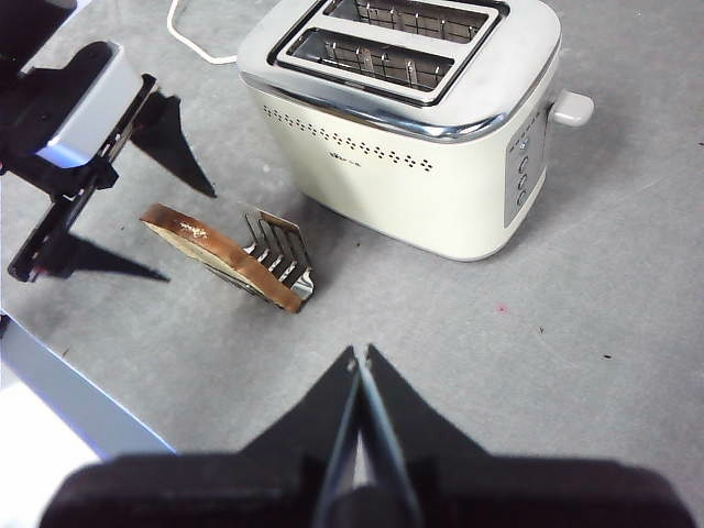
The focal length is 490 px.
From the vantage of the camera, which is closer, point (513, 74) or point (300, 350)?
point (513, 74)

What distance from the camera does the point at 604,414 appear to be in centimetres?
38.1

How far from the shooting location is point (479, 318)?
44.2 centimetres

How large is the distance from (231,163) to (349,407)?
561 mm

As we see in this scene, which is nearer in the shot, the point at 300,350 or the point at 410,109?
the point at 410,109

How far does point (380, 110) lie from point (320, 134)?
72 mm

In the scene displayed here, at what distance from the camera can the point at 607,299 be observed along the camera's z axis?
0.425m

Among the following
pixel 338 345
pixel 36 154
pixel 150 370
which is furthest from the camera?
pixel 150 370

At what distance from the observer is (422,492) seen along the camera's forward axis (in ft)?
0.211

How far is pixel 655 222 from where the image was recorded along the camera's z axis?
0.451 m

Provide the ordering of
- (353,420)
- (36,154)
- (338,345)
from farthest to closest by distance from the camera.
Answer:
(338,345) → (36,154) → (353,420)

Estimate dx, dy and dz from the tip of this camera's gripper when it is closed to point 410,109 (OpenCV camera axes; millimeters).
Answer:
(33, -133, 213)

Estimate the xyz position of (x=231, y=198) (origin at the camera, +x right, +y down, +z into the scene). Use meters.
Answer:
(-0.152, -0.075, 0.583)

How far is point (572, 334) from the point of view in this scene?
1.367 feet

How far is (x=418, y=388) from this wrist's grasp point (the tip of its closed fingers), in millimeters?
313

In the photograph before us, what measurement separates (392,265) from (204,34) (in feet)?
1.743

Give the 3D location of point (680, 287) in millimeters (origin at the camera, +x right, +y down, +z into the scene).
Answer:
(267, 21, 417)

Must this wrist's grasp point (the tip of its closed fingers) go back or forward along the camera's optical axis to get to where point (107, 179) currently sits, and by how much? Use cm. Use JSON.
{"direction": "forward", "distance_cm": 18.6}

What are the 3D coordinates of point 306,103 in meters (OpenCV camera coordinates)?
(-0.041, -0.121, 0.378)

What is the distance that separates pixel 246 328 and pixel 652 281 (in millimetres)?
370

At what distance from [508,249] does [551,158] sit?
0.117 metres

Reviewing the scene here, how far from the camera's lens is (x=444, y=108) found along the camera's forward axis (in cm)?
33.0

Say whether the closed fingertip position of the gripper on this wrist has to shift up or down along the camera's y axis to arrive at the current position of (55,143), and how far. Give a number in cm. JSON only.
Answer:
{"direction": "up", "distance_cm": 9.4}

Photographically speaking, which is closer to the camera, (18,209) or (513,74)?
(513,74)

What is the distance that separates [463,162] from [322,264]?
0.212 m

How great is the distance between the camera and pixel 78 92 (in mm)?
278

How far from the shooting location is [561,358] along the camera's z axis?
0.409 meters
